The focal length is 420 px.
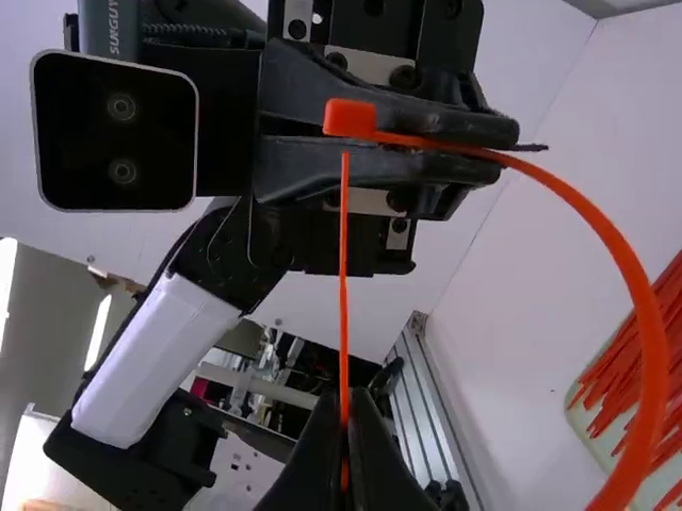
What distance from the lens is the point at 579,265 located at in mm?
546

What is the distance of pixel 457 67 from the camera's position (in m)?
0.134

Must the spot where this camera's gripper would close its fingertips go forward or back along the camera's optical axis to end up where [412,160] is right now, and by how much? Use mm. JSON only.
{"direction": "back", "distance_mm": 22}

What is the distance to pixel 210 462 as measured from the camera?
37.8 centimetres

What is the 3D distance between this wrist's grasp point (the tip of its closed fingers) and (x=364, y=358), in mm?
870

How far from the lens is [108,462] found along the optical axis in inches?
12.95

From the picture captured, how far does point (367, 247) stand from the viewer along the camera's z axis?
161 millimetres

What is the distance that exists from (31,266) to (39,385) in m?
1.160

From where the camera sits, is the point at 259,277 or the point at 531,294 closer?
the point at 259,277

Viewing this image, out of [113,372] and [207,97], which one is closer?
[207,97]

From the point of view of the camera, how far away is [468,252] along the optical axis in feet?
2.756

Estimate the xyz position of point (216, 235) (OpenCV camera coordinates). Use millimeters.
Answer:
(-71, -14, 237)

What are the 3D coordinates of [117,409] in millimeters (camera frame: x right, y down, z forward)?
(-171, 114, 316)

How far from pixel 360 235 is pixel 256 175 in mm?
46

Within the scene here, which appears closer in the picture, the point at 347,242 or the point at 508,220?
the point at 347,242

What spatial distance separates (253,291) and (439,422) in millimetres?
513

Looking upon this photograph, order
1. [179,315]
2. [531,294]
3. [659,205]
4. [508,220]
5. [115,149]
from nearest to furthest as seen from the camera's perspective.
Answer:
[115,149], [179,315], [659,205], [531,294], [508,220]

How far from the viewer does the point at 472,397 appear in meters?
0.659

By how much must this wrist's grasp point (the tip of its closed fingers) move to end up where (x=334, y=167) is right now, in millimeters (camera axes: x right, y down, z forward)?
(-3, -56, 0)

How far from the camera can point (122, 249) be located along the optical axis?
2.636 ft

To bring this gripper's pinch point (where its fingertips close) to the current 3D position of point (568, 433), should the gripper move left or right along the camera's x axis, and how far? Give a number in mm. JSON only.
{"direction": "right", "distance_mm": 257}

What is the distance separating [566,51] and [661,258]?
1.454 feet

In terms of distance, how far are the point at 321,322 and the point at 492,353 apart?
1.223 feet

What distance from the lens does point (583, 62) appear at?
698mm

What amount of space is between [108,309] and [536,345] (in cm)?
378.7

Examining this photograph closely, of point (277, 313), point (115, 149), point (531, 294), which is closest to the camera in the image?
point (115, 149)

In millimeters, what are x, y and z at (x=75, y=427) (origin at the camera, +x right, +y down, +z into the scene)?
(-206, 129, 319)
